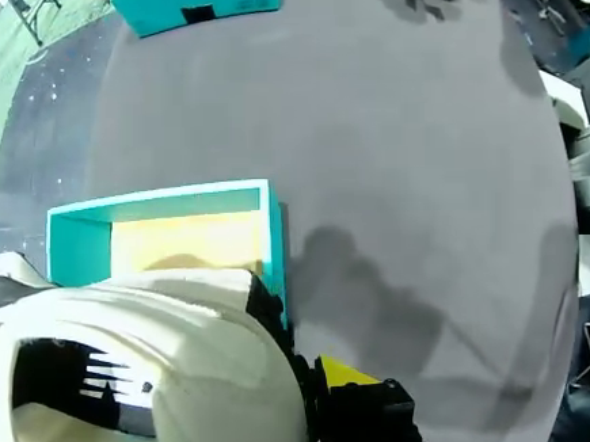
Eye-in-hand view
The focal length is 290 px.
> What's the z-distance of pixel column 430, row 303 from the camera?
A: 384 mm
B: 687 mm
A
> How far is pixel column 334, row 285 away from pixel column 430, row 303?
A: 152 mm
B: 236 mm
A
> How far is pixel column 341, row 228 located from pixel column 297, row 235?
A: 39 mm
B: 98 mm
C: 62 mm
C
> What distance is pixel column 124, row 189 from the camera at?
A: 213 mm
B: 417 mm
B
> Is the separation between pixel column 269, row 101 and the camera under 600 mm?
A: No
B: Yes
B
> How far does the camera sit from pixel column 297, row 235?
A: 402 mm
B: 94 mm
C: 194 mm
A
> Can you estimate how far pixel column 124, row 189 is from pixel column 269, row 101?
A: 140 mm
B: 276 mm
C: 197 mm
D: 100 mm
B
